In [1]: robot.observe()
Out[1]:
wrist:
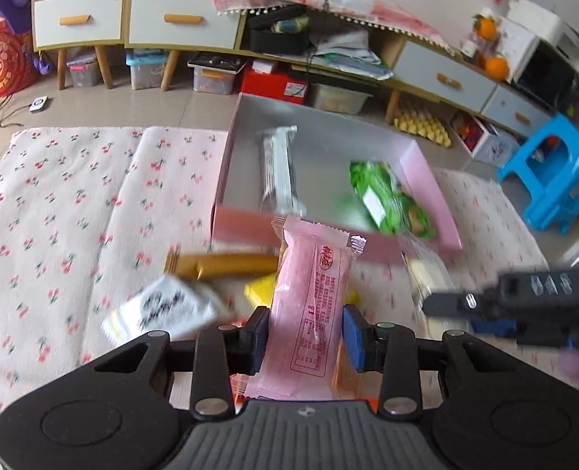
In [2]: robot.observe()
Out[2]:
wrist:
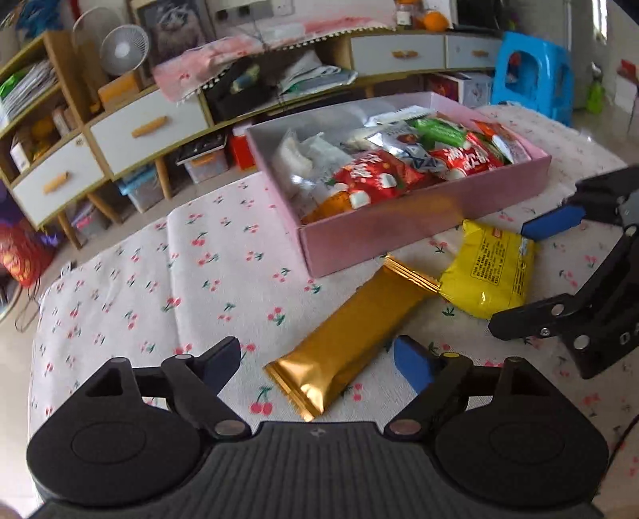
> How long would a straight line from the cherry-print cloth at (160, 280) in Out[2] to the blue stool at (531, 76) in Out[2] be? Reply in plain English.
Straight-line distance, the cherry-print cloth at (160, 280) in Out[2] to the blue stool at (531, 76) in Out[2]: 1761 mm.
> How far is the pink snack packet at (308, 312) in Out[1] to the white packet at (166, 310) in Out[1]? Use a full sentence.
Taking depth into account, the pink snack packet at (308, 312) in Out[1] and the white packet at (166, 310) in Out[1] are 123 mm apart.
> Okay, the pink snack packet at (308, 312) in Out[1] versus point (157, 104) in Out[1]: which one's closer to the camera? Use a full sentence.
The pink snack packet at (308, 312) in Out[1] and point (157, 104) in Out[1] differ in depth, and the closer of them is the pink snack packet at (308, 312) in Out[1].
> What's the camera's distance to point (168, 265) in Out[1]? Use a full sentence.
The distance from the camera to point (168, 265) in Out[1] is 239 mm.
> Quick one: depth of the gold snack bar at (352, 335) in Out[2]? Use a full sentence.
The range from the camera to the gold snack bar at (352, 335) in Out[2] is 153 mm.
